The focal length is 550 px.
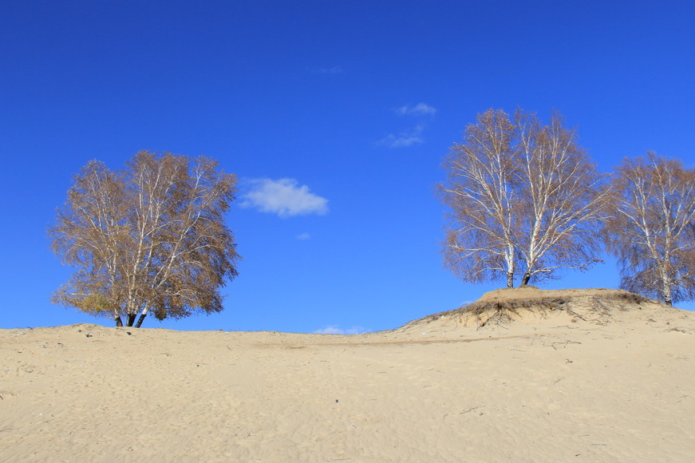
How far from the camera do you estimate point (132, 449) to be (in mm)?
8418

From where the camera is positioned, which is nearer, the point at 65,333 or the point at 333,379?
the point at 333,379

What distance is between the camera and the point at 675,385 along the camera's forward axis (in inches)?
423

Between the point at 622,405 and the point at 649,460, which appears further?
the point at 622,405

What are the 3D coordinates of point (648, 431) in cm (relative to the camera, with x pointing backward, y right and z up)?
(-866, 483, -320)

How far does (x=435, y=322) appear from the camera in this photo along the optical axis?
2023 cm

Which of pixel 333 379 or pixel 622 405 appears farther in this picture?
pixel 333 379

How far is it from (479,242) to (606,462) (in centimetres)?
1486

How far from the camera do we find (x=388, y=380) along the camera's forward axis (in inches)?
456

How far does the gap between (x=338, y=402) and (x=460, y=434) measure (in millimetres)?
2522

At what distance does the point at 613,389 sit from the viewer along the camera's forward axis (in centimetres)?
1055

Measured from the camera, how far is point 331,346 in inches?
641

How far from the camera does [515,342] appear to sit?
48.4ft

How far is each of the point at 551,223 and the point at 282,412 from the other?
15.1m

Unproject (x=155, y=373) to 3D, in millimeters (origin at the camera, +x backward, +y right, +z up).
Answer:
(-12339, -4207, -3131)

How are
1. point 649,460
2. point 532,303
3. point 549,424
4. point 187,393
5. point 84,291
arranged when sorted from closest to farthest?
point 649,460 < point 549,424 < point 187,393 < point 532,303 < point 84,291

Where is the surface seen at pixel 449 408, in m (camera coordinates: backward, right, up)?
(-9.89, 1.85, -3.19)

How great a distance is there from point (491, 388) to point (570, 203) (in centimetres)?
1284

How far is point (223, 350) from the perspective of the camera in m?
15.1

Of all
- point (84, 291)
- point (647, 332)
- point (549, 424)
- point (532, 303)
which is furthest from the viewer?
point (84, 291)

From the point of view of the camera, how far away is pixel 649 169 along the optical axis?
2857 centimetres

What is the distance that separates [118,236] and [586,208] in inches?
776

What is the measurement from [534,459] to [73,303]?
854 inches
